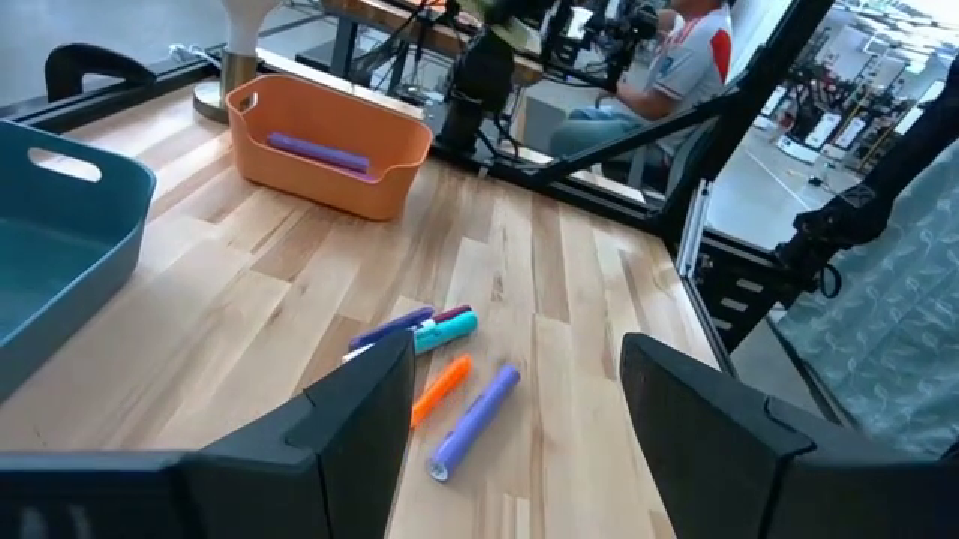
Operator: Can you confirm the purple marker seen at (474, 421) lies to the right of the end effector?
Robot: Nope.
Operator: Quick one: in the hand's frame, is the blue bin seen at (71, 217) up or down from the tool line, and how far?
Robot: Down by 1.1 in.
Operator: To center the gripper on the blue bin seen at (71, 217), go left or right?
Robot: Left.
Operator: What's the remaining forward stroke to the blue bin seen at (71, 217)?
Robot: 10.2 in.
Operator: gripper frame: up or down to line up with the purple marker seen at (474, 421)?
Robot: Down.
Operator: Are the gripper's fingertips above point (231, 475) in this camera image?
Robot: Yep.
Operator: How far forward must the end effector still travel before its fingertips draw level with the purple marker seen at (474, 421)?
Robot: 7.8 in.
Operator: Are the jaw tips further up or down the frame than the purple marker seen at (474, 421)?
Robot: Up.
